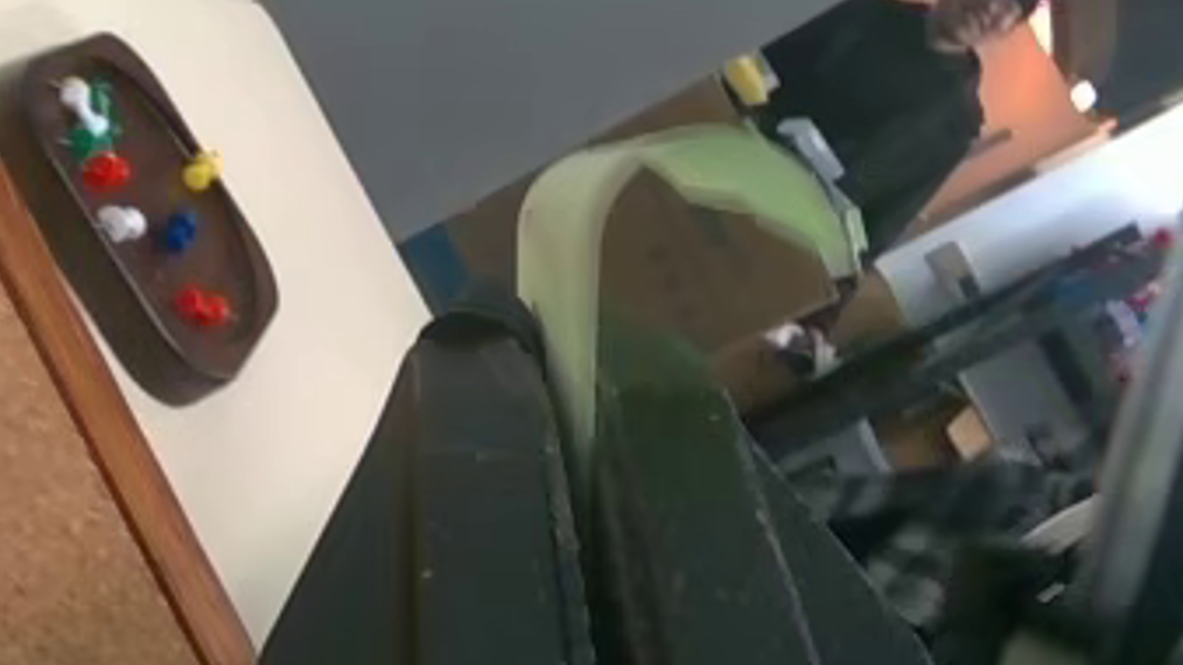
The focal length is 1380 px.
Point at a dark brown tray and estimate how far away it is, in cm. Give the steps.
Location: (218, 372)
Endpoints: (55, 49), (228, 382)
Size in pixels = sqrt((228 - 55)**2 + (382 - 49)**2) = 375 px
Actual size ~ 9.0 cm
Depth = focal length * actual size / size in pixels = 1380 * 9.0 / 375 = 33.1 cm
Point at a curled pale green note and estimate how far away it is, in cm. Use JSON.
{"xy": [565, 257], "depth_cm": 9.2}
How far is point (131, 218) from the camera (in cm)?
31.5
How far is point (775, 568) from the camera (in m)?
0.07
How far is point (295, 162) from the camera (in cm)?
51.4
